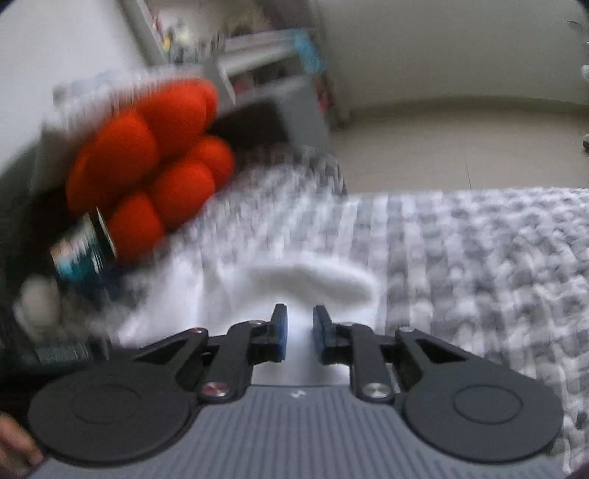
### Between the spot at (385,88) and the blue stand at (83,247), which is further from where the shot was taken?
spot at (385,88)

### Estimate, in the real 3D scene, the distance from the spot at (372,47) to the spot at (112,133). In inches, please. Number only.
69.4

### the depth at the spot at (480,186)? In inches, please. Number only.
33.9

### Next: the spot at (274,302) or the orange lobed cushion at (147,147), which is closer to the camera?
spot at (274,302)

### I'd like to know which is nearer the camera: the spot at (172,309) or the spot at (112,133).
spot at (172,309)

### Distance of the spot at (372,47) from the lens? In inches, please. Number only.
55.8

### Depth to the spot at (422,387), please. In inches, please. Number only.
2.1

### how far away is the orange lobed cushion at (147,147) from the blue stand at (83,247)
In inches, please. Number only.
7.3

